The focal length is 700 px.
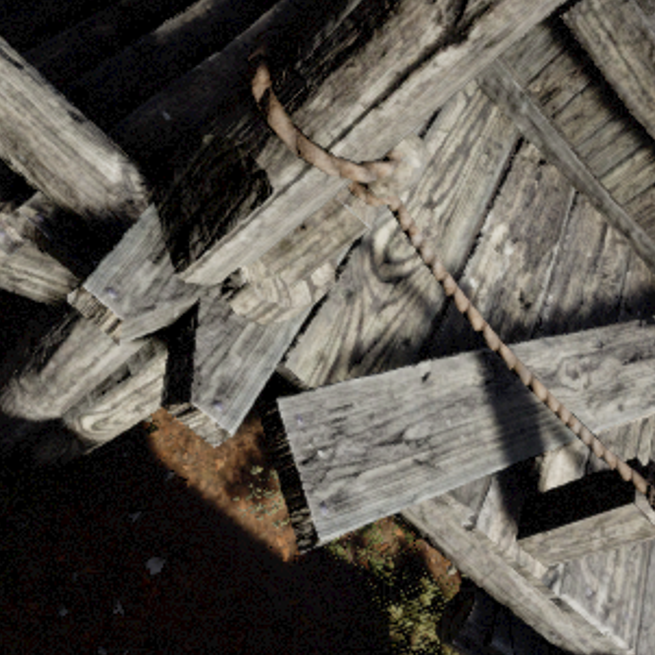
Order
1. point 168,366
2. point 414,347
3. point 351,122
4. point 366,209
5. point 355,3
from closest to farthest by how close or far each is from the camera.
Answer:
point 355,3
point 351,122
point 366,209
point 168,366
point 414,347

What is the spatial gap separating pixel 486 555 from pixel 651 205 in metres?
2.41

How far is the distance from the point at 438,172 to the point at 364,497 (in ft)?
5.53

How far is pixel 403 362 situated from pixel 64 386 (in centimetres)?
145

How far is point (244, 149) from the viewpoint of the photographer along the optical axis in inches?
75.2

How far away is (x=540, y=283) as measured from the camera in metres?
3.55

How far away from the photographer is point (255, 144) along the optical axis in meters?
1.89

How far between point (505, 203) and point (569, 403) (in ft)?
3.61

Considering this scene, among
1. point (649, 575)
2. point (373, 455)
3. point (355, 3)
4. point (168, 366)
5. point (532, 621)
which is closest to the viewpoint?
point (355, 3)

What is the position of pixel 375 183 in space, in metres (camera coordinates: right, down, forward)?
(0.15, -0.43, 2.02)

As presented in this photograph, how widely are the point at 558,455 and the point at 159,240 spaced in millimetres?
2022

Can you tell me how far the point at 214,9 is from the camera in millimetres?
3571

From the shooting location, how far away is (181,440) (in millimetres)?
4824

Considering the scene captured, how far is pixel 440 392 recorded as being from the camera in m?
2.76

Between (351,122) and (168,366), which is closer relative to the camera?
(351,122)

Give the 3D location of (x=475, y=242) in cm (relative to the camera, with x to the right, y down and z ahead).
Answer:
(73, -42, 335)

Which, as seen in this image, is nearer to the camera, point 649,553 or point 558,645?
point 558,645

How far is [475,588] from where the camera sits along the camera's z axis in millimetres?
3390

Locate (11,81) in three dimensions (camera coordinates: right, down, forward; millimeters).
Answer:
(-1001, -790, 2206)

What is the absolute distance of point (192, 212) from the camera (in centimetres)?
223

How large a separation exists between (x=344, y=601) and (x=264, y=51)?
167 inches

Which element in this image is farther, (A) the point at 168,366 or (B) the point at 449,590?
(B) the point at 449,590

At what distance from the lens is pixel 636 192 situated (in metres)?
4.04
